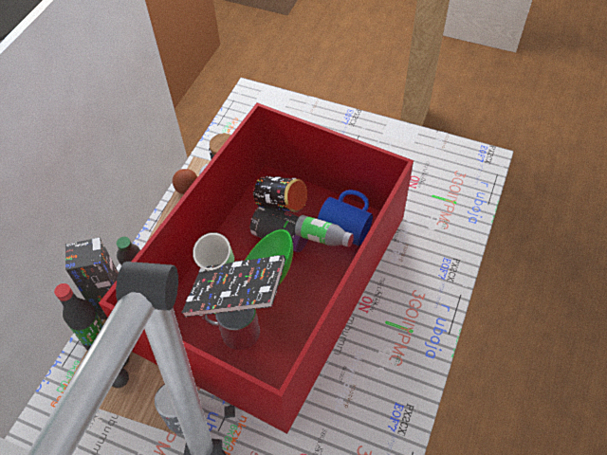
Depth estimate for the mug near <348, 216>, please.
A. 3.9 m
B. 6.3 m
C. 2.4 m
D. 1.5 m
D
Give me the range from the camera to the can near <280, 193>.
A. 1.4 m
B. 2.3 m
A
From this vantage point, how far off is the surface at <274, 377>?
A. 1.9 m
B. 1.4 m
B
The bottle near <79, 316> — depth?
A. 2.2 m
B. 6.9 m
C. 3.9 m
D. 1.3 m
D
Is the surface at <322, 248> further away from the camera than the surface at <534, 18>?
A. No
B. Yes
A
